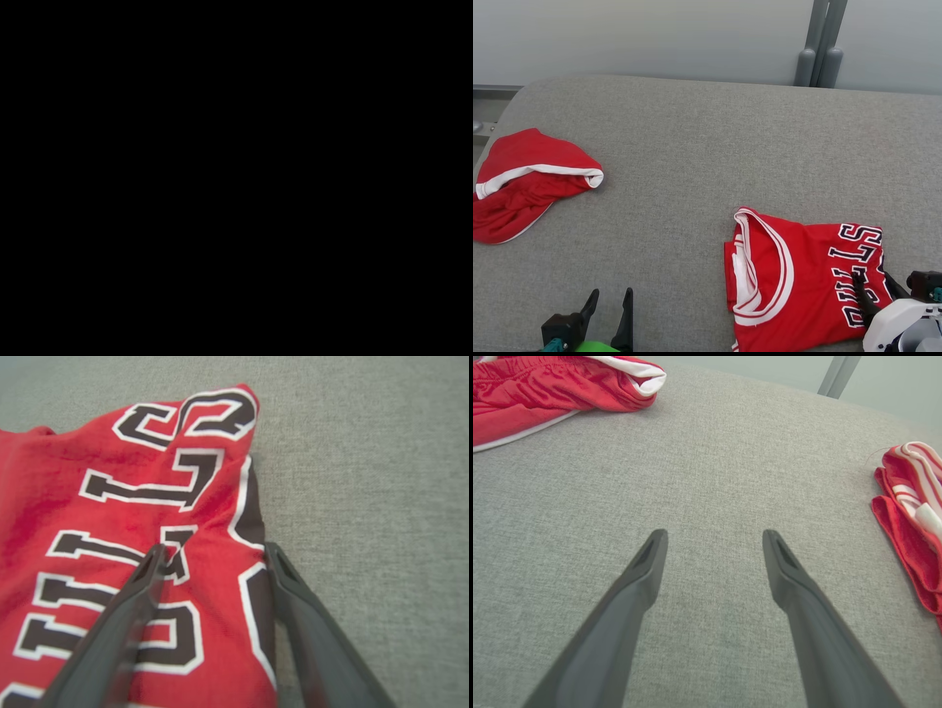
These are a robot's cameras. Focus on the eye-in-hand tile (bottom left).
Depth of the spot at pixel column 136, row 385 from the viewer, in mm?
It's about 178 mm away.

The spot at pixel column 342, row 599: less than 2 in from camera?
no

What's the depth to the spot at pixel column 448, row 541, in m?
Depth: 0.093 m.

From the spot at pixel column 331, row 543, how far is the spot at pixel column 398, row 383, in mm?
About 107 mm, straight-line.

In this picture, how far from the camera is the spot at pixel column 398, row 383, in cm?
The camera is 13.7 cm from the spot at pixel column 398, row 383.

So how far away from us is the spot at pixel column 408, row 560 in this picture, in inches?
3.6 in from the camera.

